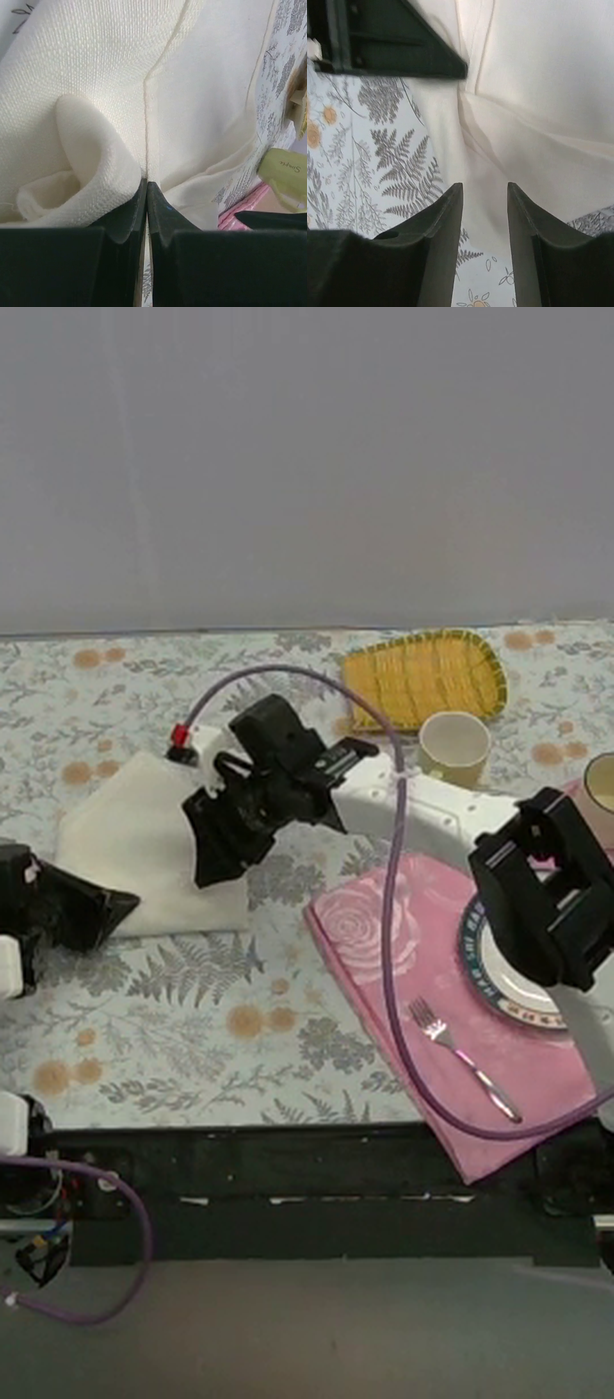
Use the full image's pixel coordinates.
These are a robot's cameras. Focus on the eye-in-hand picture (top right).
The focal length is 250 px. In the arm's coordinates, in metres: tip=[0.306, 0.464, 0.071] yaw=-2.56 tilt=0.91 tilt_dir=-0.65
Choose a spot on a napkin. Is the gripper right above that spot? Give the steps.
Napkin: pixel (570, 96)
Where the gripper would land: (510, 179)
Gap right in the picture ≈ 0.044 m
Gap up in the picture ≈ 0.058 m
Picture right, in the arm's axes = (cos(yaw), sin(yaw)) = (cos(-2.56), sin(-2.56)) = (-0.836, -0.549)
Picture up, in the arm's axes = (-sin(yaw), cos(yaw)) = (0.549, -0.836)
Move = gap right · picture right + gap up · picture up = 0.044 · (-0.836, -0.549) + 0.058 · (0.549, -0.836) = (-0.005, -0.073) m
Goal = tip + move = (0.306, 0.464) + (-0.005, -0.073) = (0.301, 0.391) m
Distance to move = √((-0.005)² + (-0.073)²) = 0.073 m
Lined up (within 0.02 m)? 0.073 ≥ 0.02, so no
